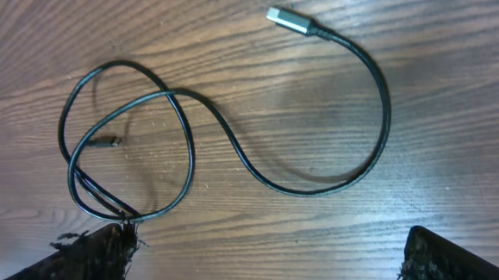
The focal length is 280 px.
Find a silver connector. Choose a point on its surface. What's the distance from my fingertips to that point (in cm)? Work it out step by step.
Where the fingertips would meet: pixel (270, 239), depth ≈ 9.5 cm
Silver connector: pixel (285, 17), depth ≈ 17.5 cm
Forward = object depth - fingertip depth = 17.5 - 9.5 = 8.0 cm
Right of the fingertips ≈ 1.0 cm
Down from the fingertips ≈ -11.0 cm
Total distance = sqrt(forward^2 + right^2 + down^2) = sqrt(8.0^2 + 1.0^2 + (-11.0)^2) = 13.6 cm
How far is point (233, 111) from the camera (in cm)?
22.4
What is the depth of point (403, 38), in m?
0.163
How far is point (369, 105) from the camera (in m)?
0.185
